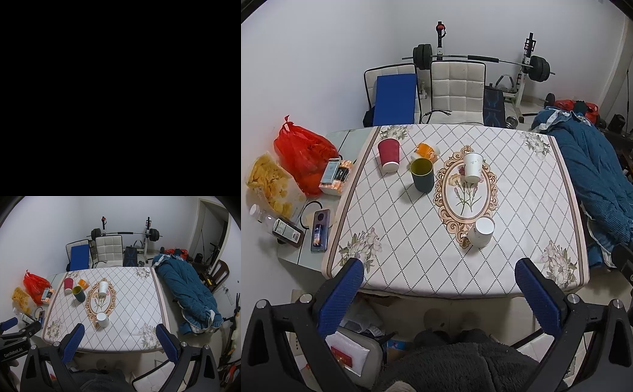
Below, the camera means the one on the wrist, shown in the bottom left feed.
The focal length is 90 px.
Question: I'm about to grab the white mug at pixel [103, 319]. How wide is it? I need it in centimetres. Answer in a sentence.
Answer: In reality, the white mug at pixel [103, 319] is 6.5 centimetres wide.

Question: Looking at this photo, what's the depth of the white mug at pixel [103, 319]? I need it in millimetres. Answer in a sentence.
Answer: The camera sees the white mug at pixel [103, 319] at a depth of 457 millimetres.

